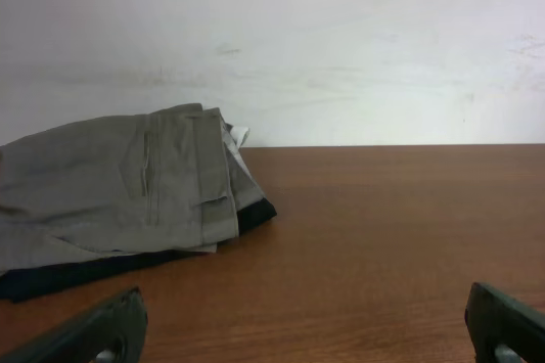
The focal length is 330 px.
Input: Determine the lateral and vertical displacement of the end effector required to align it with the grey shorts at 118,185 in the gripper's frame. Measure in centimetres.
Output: 21.4cm left, then 9.1cm down
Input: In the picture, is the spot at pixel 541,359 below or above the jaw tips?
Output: below
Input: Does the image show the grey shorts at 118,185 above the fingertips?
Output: yes
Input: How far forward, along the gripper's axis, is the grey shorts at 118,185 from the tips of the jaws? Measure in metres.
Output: about 0.259m
